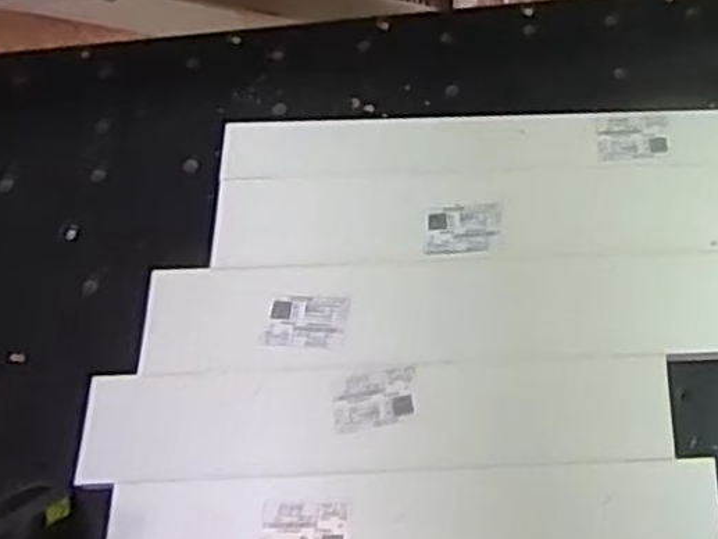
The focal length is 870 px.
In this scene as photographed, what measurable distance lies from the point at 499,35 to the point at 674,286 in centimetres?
28.4

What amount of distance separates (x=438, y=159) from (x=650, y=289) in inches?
7.85

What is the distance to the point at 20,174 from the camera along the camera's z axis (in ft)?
2.580

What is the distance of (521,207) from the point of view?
657mm

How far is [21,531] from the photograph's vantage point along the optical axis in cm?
59.4

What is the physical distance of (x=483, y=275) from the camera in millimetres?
634

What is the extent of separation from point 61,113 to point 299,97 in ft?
0.628

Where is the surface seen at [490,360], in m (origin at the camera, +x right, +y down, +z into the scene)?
(0.094, 0.064, 0.603)

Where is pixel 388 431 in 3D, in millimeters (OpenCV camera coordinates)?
(23, 111, 605)

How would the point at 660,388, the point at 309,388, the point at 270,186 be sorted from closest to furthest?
the point at 660,388 < the point at 309,388 < the point at 270,186

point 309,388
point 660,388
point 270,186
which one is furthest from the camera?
point 270,186

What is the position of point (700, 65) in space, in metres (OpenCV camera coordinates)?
(0.290, -0.175, 0.703)

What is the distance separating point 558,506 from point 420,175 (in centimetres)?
27.8

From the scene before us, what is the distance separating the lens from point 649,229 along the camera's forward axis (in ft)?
2.054

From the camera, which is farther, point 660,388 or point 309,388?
point 309,388

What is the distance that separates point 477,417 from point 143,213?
31.7 centimetres

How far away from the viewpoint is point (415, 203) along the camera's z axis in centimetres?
67.8

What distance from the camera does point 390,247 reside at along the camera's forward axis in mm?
669

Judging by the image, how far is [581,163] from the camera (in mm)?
663

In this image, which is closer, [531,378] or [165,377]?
[531,378]

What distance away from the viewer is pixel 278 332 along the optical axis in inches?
25.76

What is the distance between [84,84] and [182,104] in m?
0.090

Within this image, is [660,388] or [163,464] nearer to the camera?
[660,388]
